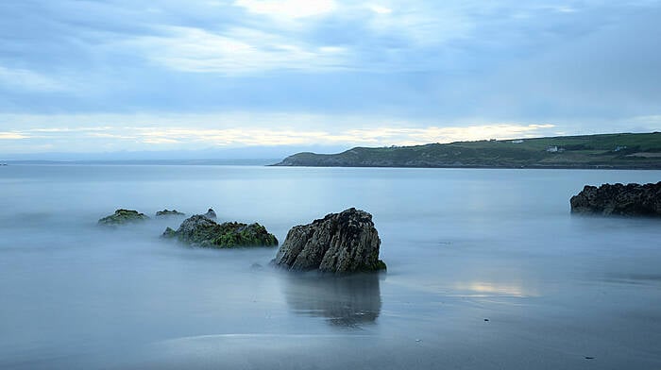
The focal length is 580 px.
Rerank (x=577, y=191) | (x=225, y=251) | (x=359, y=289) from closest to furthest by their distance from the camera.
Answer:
(x=359, y=289) → (x=225, y=251) → (x=577, y=191)

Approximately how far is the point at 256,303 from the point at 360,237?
3.31 meters

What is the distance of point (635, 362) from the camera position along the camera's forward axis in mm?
6895

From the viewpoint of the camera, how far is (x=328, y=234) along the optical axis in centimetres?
1329

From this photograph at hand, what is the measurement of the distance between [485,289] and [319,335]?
4741 millimetres

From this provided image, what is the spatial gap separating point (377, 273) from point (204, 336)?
18.6 ft

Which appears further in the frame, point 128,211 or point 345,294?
point 128,211

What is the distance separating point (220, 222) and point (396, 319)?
1925 centimetres

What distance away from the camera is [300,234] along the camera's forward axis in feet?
44.8

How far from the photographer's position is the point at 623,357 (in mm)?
7133

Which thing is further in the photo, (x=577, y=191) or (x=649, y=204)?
(x=577, y=191)

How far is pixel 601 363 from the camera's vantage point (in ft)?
22.6

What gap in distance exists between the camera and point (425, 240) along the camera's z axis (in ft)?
68.1

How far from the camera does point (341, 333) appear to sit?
8297 millimetres

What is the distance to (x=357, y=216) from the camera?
13273 mm

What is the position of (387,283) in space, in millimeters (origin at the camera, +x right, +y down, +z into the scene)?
(1207, 2085, 12305)

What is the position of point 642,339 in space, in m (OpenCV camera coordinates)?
(4.22, 2.09, 7.87)

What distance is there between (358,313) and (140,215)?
55.8 feet

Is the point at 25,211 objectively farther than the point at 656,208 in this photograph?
Yes

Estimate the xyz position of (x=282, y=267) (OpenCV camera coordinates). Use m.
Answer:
(-1.12, 1.94, 13.70)

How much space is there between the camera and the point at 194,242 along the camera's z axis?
17688 millimetres

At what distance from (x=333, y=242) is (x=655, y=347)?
7119 millimetres

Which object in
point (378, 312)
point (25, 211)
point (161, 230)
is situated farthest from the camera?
point (25, 211)
